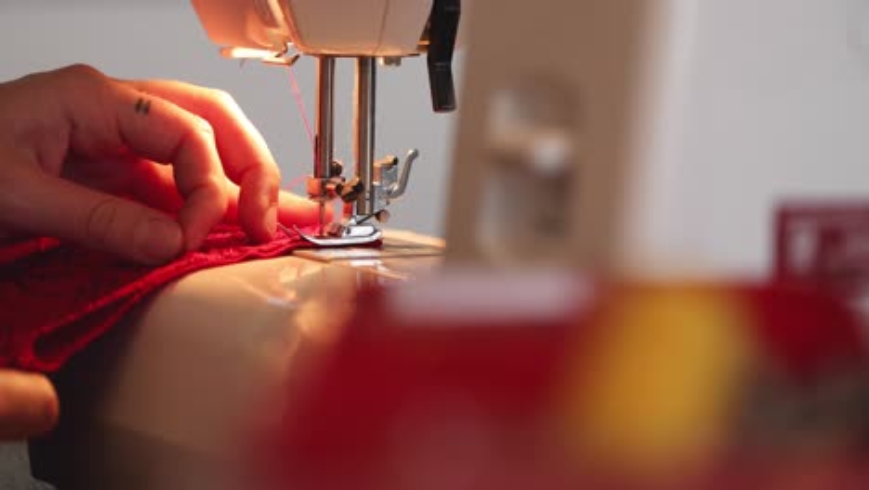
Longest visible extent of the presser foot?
Estimated 30 mm.

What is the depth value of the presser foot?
It's about 761 mm away.

